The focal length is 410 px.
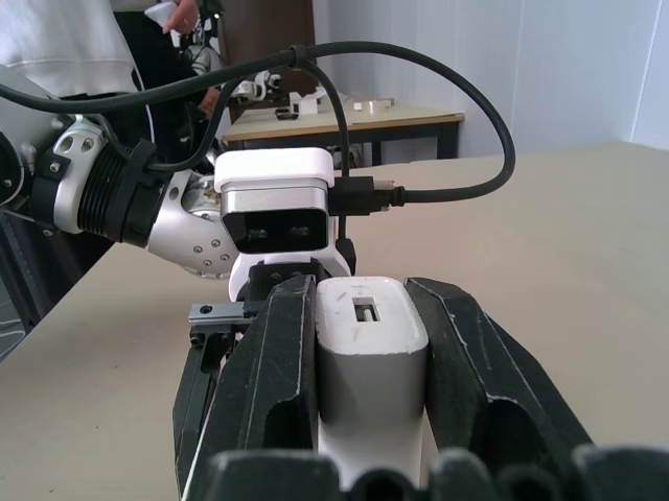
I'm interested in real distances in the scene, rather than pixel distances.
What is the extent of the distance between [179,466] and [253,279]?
0.085 metres

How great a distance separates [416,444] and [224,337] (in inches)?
4.46

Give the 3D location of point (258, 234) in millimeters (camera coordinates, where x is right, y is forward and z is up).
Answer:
(-28, 167, 6)

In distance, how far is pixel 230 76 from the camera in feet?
0.563

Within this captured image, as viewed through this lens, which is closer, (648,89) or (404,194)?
(404,194)

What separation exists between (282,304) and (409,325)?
0.99 inches

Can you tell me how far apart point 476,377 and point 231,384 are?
0.119ft

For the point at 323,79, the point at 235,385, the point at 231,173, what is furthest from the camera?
the point at 323,79

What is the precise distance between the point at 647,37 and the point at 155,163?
832 millimetres

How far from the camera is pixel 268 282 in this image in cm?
19.2

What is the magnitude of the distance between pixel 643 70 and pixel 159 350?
0.867 meters

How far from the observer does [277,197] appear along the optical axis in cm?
15.5

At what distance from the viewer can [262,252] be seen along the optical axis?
179 millimetres

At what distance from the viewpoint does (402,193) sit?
202 mm

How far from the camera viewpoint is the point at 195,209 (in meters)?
0.250

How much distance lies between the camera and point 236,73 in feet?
0.565

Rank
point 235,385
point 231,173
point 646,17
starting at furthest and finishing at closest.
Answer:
1. point 646,17
2. point 231,173
3. point 235,385

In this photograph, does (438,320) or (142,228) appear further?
(142,228)

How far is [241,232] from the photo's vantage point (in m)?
0.164

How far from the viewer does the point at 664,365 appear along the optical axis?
0.245m

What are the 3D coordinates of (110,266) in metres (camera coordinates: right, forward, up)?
(-0.216, 0.403, -0.016)

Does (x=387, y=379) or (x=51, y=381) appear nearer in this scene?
(x=387, y=379)

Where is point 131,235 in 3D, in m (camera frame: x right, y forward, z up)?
(-0.117, 0.243, 0.009)
